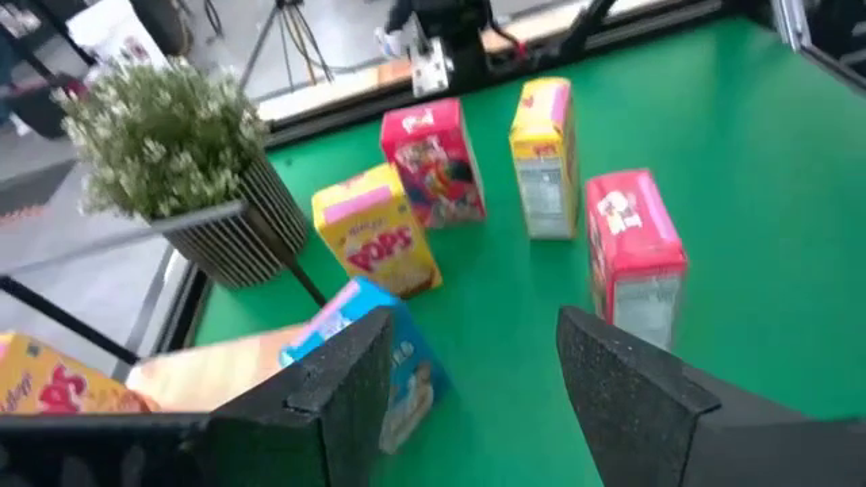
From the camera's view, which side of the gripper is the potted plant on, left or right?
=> Left
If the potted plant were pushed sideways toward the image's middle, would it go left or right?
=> Right
